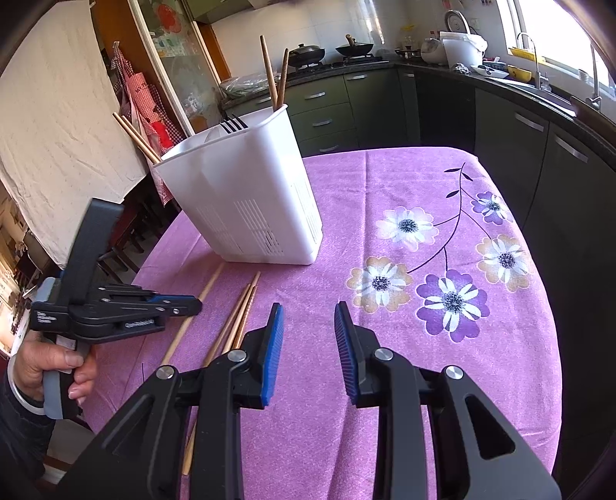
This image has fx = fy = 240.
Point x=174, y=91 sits 32.9 inches from the camera.
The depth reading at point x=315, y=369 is 7.1 inches.
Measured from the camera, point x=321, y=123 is 60.8 inches away.
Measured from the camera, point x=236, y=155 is 6.4 inches away.
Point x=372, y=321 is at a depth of 7.6 inches.
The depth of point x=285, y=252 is 9.8 inches.
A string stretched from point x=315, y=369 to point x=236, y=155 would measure 7.1 inches.
